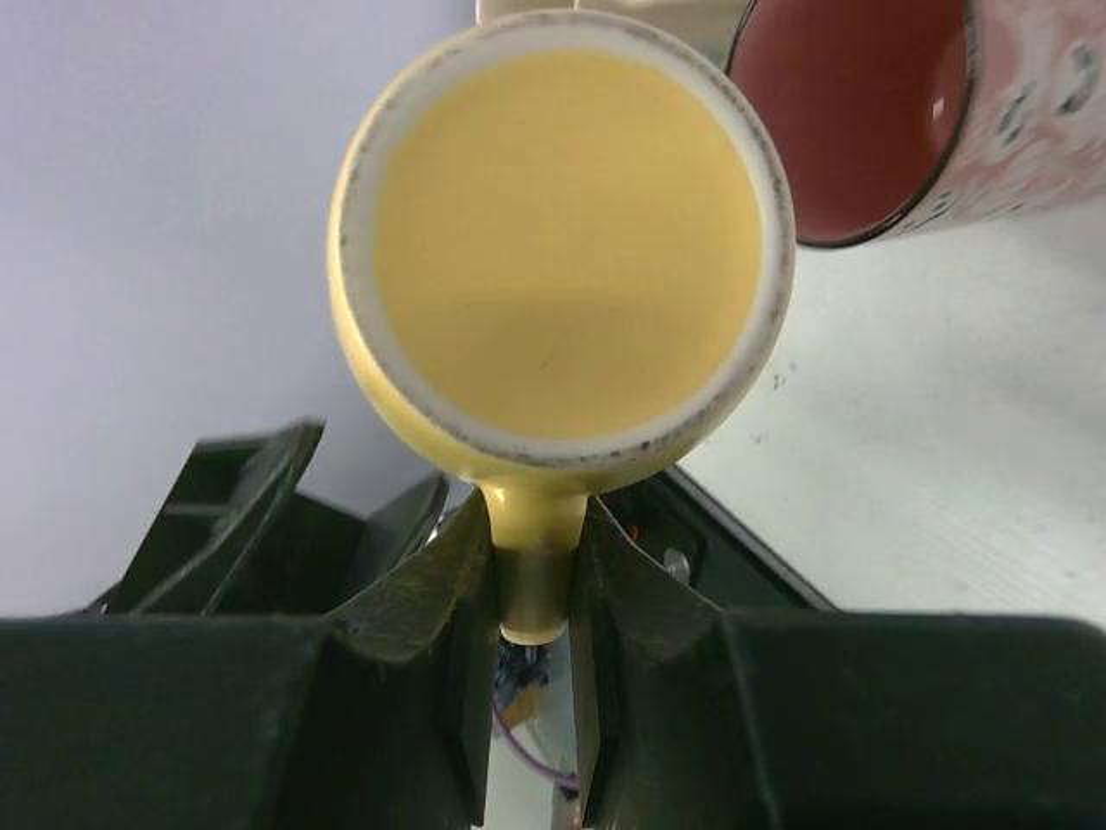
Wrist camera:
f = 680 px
**To tow the handle farther from the pink mug located at column 916, row 113, which way should the robot drag it, right or left?**
left

**If the handle and the pink mug located at column 916, row 113 swapped places, would the handle end up farther left in the picture?**
no

**In the OpenGL convention, where the camera looks down the negative z axis, which object has the more negative z value, the handle or the pink mug located at column 916, row 113?**
the pink mug

**If someone wrongly assumed the pink mug located at column 916, row 113 and the handle were equally far from the camera, would they underestimate or overestimate how big the handle is compared with the pink mug located at column 916, row 113?**
overestimate

